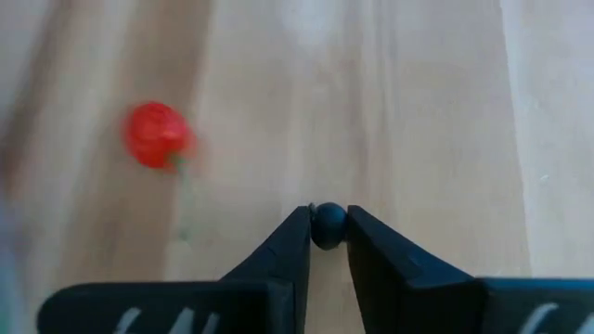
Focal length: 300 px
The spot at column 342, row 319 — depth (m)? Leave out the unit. 0.106
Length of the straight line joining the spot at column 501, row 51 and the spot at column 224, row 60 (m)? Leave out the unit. 0.120
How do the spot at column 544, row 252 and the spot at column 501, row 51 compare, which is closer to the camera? spot at column 544, row 252
